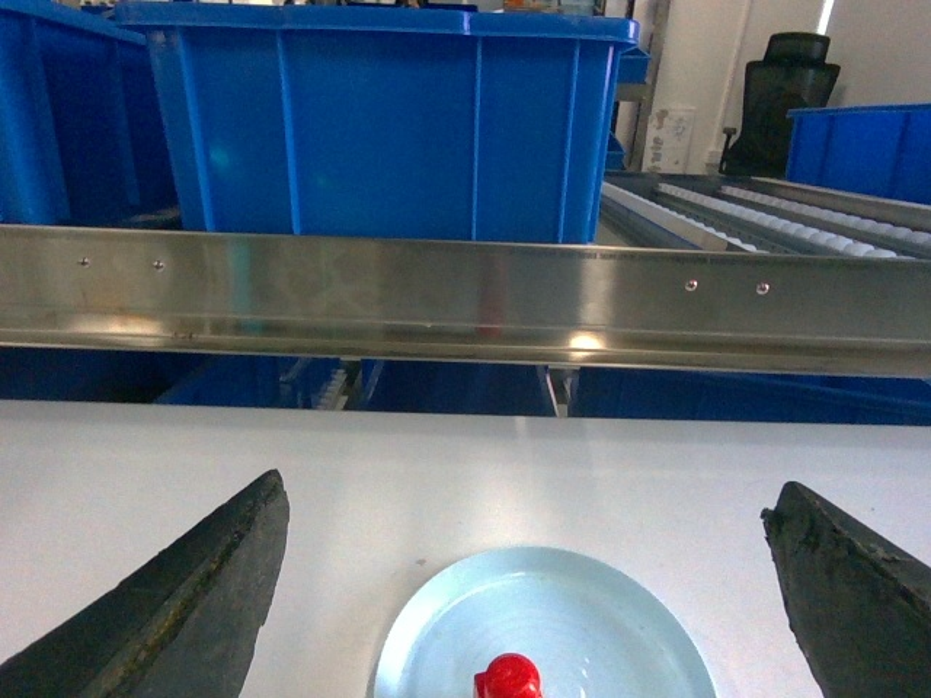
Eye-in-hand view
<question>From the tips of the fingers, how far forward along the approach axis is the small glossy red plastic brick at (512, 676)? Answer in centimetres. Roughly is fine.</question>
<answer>about 9 centimetres</answer>
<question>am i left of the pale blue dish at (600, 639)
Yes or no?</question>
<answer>yes</answer>
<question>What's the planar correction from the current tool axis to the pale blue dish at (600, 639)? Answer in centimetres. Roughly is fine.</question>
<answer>right 6 centimetres and down 25 centimetres</answer>
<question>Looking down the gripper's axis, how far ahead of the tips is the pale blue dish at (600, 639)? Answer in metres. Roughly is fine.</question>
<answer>about 0.14 metres</answer>
